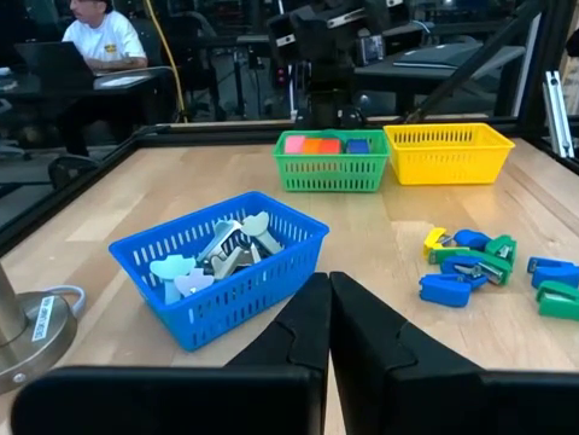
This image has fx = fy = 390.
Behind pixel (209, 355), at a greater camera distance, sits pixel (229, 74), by 2.720 meters.
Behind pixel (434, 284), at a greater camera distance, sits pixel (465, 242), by 0.051 meters.
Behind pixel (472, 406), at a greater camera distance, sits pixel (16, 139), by 3.508 meters.
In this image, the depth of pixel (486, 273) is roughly 0.335 meters.
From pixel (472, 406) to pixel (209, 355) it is 0.270 meters.
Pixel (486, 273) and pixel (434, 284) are 0.055 meters apart.
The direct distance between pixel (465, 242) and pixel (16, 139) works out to 4.211 meters.
